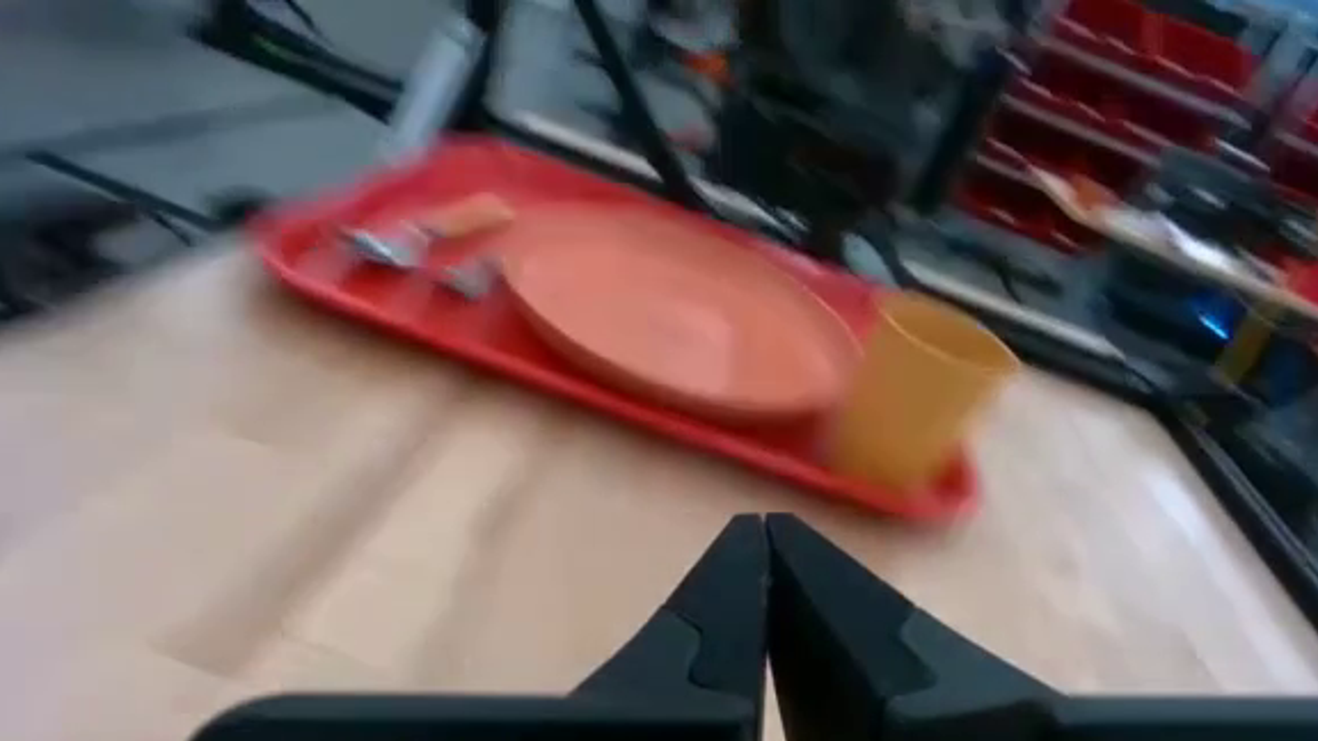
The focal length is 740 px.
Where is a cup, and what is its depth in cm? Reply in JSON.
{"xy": [937, 367], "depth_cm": 36.3}
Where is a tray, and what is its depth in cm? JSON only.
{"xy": [525, 362], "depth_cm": 38.7}
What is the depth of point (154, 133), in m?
2.283
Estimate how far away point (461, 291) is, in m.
0.456
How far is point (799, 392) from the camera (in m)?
0.451
